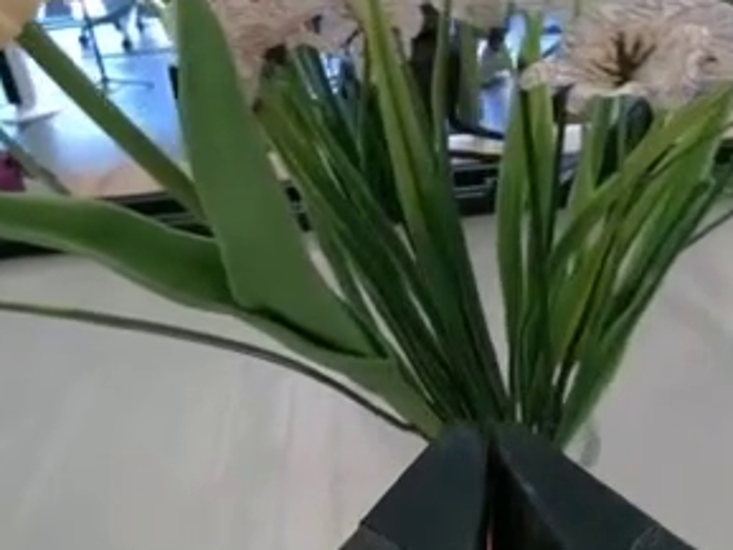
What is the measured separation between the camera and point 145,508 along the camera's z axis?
1.413ft

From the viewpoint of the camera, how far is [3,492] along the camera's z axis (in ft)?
1.490

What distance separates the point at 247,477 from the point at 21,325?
10.36 inches

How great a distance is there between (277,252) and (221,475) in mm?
319

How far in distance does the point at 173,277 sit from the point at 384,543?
0.104 metres

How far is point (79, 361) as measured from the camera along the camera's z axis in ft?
1.844

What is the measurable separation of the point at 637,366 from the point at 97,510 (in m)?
0.320

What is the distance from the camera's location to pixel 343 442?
46.0cm

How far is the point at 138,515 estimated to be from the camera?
1.403ft

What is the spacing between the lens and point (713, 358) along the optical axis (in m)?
0.488

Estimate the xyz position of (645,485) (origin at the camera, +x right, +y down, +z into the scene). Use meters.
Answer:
(0.142, 0.107, 0.404)

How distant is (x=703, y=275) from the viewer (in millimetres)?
575

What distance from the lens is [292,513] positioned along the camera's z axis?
0.416 m

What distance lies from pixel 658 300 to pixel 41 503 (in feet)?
1.324

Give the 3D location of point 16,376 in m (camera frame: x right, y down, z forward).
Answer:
(-0.233, 0.068, 0.555)

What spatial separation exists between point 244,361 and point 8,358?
171 millimetres

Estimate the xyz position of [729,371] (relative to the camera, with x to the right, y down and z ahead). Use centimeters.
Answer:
(21.6, 5.8, 47.6)

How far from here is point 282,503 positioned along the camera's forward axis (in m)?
0.423
